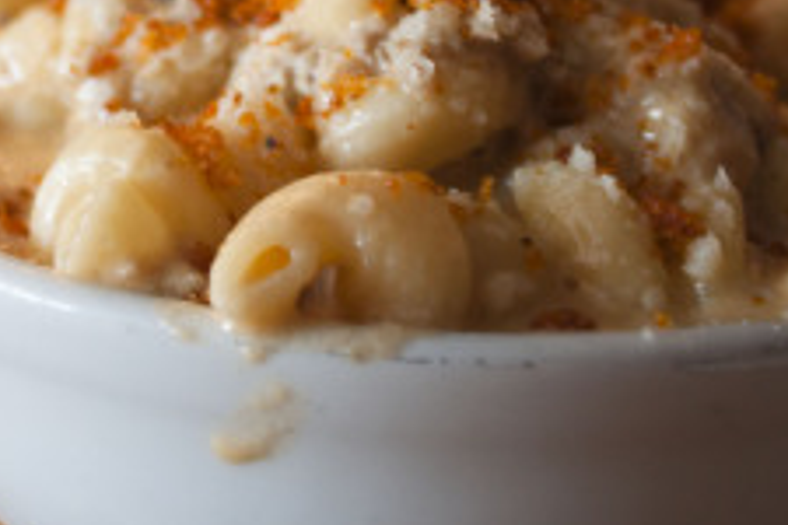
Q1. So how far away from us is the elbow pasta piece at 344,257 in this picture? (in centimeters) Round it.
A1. 32

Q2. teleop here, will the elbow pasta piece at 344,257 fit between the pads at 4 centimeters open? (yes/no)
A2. yes

